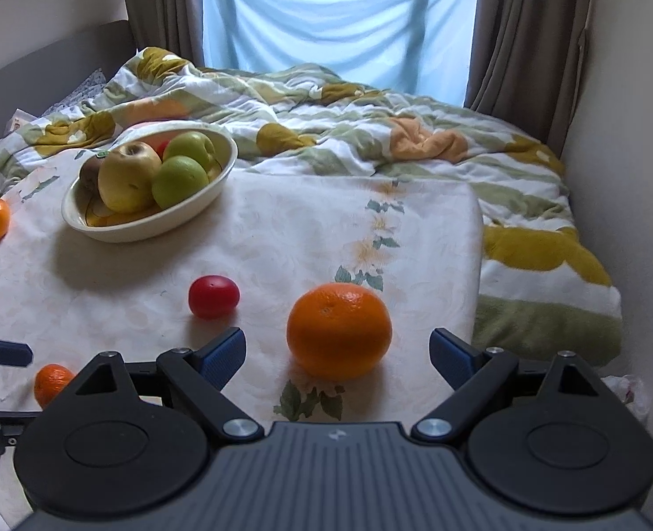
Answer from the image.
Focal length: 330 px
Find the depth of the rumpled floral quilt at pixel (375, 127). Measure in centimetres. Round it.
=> Roughly 71 cm.
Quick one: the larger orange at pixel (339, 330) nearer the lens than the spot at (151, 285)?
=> Yes
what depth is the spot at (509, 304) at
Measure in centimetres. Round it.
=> Approximately 37 cm.
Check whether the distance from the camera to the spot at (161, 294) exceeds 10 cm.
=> Yes
